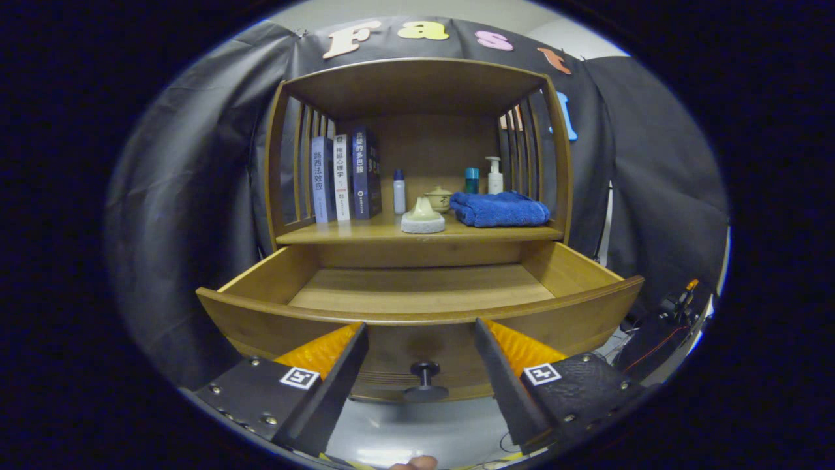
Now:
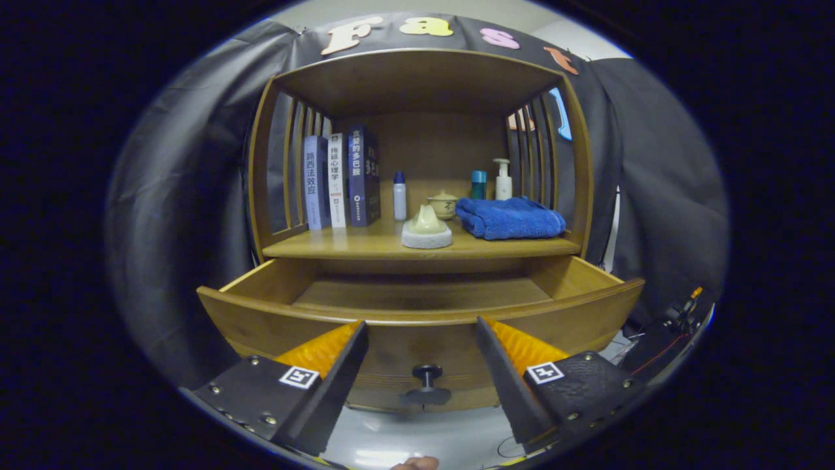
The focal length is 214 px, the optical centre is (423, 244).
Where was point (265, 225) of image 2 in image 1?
[278, 217]
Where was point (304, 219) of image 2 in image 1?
[312, 212]
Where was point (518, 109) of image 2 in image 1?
[508, 111]
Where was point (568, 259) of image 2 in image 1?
[552, 245]
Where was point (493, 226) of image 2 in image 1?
[481, 215]
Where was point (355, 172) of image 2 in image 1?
[358, 170]
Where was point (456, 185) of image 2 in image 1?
[451, 181]
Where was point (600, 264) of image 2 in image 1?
[594, 257]
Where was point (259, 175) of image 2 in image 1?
[274, 173]
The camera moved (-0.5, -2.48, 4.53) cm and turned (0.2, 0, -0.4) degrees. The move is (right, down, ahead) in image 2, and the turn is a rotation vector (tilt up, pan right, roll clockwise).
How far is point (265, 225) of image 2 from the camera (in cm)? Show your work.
In image 1: (278, 217)
Lens distortion: too large to triangulate
Estimated depth: about 28.8 cm
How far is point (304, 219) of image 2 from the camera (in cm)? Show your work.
In image 1: (312, 212)
Lens distortion: too large to triangulate
Estimated depth: about 43.2 cm
